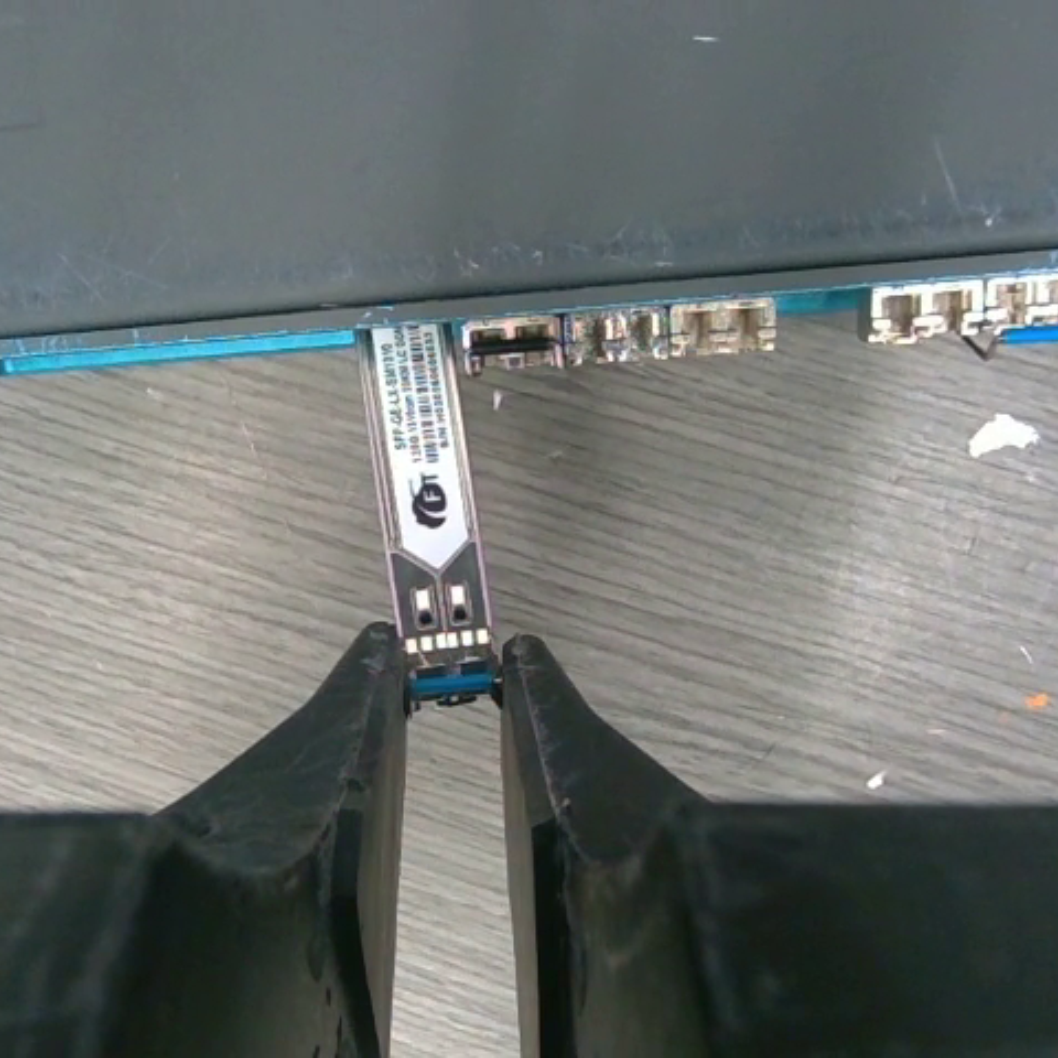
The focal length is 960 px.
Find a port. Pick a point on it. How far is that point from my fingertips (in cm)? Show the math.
Where the fingertips would meet: at (455, 657), depth ≈ 14.9 cm
Port: at (717, 329), depth ≈ 12.9 cm
Forward = object depth - fingertip depth = 12.9 - 14.9 = -2.0 cm
Right of the fingertips ≈ 3.6 cm
Down from the fingertips ≈ -4.7 cm
Total distance = sqrt(forward^2 + right^2 + down^2) = sqrt((-2.0)^2 + 3.6^2 + (-4.7)^2) = 6.2 cm
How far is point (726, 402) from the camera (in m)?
0.160
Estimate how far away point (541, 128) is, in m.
0.115
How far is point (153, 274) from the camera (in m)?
0.125
